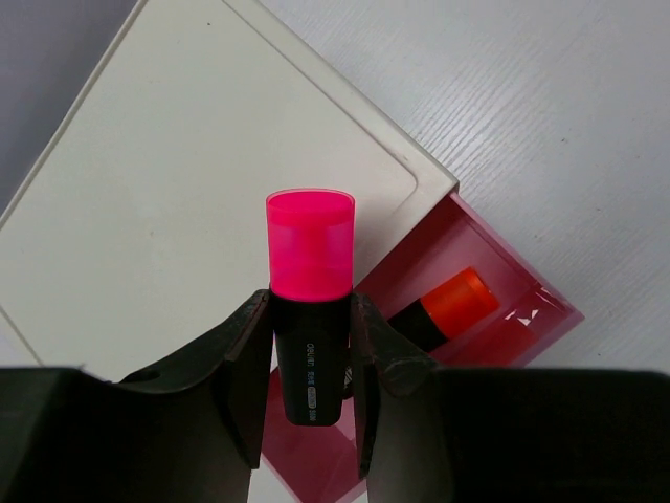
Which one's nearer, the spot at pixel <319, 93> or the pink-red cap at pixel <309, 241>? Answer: The pink-red cap at pixel <309, 241>.
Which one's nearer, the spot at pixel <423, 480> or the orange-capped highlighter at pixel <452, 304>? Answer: The spot at pixel <423, 480>.
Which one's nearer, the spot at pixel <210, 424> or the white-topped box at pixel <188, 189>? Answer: The spot at pixel <210, 424>.
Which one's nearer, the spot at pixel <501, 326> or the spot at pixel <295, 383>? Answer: The spot at pixel <295, 383>.
